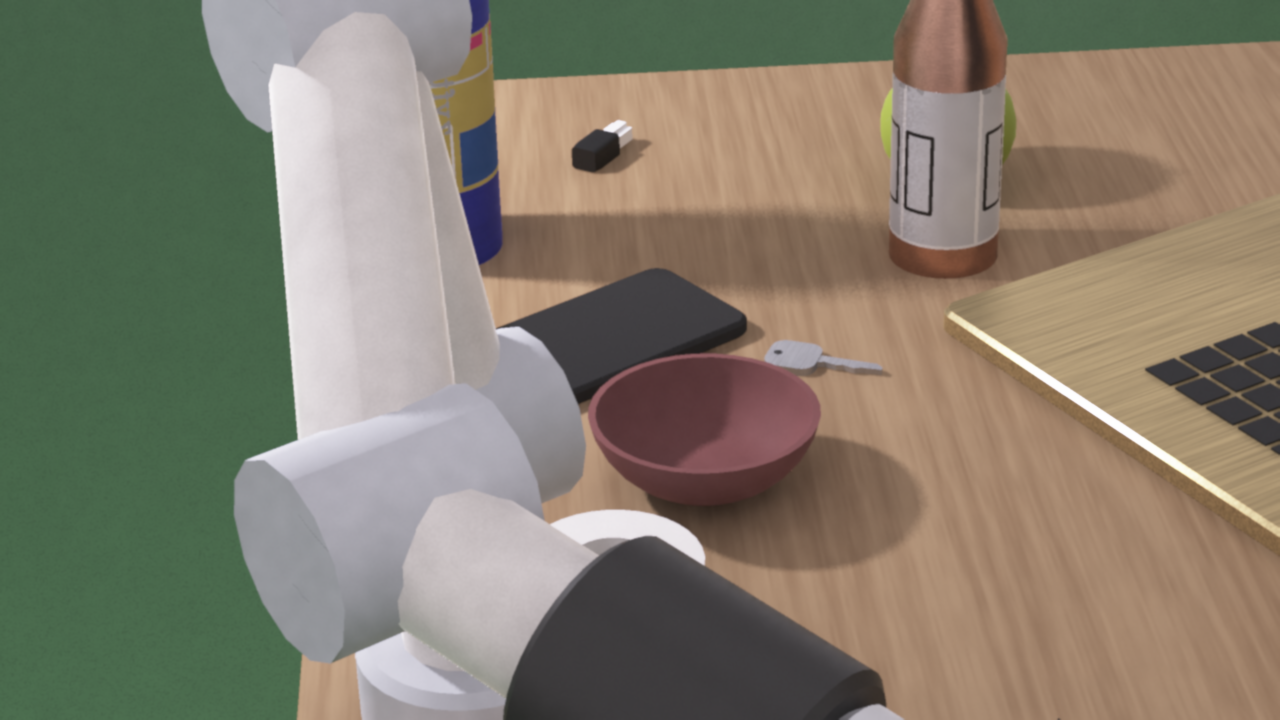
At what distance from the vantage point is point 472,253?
86.1 centimetres

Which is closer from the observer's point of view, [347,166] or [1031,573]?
[347,166]

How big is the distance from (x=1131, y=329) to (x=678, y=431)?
208mm

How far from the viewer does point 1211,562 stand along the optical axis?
1.002 meters

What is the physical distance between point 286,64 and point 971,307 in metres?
0.433

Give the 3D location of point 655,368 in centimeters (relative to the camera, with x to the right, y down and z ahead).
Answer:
(0.6, 0.4, 108.3)

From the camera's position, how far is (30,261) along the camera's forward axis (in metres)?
2.654

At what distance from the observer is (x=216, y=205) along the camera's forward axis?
9.036ft

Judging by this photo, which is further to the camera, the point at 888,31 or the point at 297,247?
the point at 888,31

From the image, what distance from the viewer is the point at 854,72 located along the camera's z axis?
1412mm

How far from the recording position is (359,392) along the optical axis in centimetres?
73.4

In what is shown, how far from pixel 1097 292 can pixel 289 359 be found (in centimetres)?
140.5

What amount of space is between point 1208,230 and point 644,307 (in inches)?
10.50

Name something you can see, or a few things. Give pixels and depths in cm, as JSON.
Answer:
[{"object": "key", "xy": [813, 358], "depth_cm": 113.8}, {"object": "plug", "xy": [600, 147], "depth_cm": 130.9}]

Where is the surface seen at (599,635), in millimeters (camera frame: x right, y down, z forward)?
(-10, 70, 668)

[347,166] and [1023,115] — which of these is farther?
[1023,115]

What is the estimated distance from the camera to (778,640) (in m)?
0.668

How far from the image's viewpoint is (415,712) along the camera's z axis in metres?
0.887
